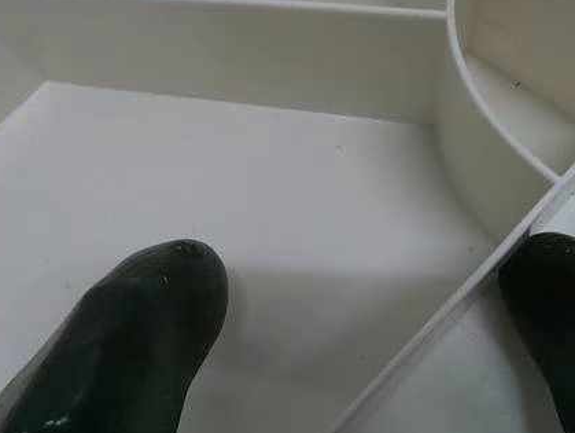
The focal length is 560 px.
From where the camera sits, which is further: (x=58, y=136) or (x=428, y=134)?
(x=58, y=136)

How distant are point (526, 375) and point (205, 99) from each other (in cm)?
9.8

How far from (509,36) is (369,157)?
1.47 inches

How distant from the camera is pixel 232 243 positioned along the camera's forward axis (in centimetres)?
11.9

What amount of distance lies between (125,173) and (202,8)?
0.04 m

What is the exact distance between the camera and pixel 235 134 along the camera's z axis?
13.5 cm

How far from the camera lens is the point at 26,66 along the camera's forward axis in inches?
5.98

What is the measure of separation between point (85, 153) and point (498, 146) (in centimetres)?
10.1

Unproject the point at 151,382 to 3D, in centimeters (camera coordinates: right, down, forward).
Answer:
(-1.7, 2.1, 7.0)

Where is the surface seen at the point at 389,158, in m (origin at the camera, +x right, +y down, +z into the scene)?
(0.022, -0.013, 0.121)

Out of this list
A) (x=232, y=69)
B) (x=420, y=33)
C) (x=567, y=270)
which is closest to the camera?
(x=567, y=270)

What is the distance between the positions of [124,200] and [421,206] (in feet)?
0.23

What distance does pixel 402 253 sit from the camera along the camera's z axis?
0.11 meters

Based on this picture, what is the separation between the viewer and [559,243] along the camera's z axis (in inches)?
3.28

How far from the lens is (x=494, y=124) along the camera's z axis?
94mm

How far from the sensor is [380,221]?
0.376ft

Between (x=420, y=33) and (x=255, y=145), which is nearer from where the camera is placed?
(x=420, y=33)

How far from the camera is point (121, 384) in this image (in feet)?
0.21

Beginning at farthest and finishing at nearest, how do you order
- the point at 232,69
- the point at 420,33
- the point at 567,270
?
1. the point at 232,69
2. the point at 420,33
3. the point at 567,270

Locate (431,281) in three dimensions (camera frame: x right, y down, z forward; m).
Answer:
(0.027, 0.012, 0.103)

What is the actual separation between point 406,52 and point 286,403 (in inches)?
2.70

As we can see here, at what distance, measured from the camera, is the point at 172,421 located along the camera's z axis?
0.08m

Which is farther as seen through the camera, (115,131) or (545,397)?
(115,131)
